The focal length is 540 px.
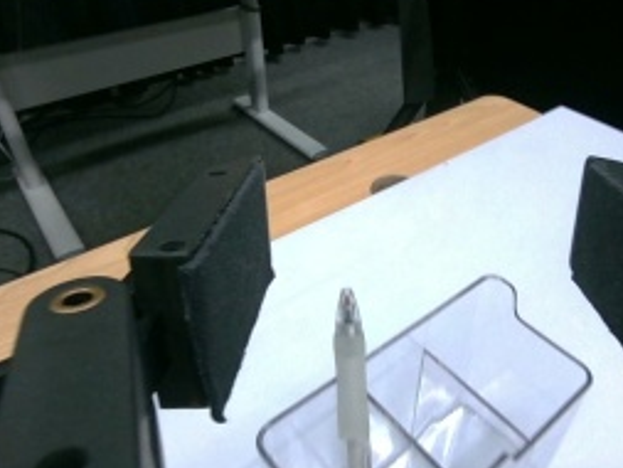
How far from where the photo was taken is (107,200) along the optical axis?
5.412 ft

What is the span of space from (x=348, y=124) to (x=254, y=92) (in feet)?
1.155

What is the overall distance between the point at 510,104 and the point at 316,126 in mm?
1372

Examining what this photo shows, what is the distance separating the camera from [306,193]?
1.656ft

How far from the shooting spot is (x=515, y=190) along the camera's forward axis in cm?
46.4

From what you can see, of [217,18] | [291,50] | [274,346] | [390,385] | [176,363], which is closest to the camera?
[176,363]

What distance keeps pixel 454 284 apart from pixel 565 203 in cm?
15.0

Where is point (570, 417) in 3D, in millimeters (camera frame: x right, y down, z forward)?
(108, 77, 213)

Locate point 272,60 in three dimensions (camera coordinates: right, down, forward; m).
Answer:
(-0.177, -0.809, 2.515)

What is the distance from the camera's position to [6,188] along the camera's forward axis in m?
1.758

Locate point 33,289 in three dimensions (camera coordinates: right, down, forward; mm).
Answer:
(-201, 40, 421)

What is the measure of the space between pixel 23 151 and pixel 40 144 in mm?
364

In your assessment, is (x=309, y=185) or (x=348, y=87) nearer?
(x=309, y=185)

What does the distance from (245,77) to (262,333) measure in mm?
2134

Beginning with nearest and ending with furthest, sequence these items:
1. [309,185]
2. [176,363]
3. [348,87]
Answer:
[176,363] → [309,185] → [348,87]

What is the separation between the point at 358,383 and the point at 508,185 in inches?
13.38

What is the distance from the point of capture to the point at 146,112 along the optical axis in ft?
6.888

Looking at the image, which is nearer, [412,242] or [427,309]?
[427,309]

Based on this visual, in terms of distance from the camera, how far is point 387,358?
214mm

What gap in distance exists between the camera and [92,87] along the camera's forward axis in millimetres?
1669

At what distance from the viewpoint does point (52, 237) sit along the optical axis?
149.2 cm

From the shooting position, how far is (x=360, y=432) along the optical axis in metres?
0.194

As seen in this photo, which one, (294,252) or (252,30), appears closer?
(294,252)
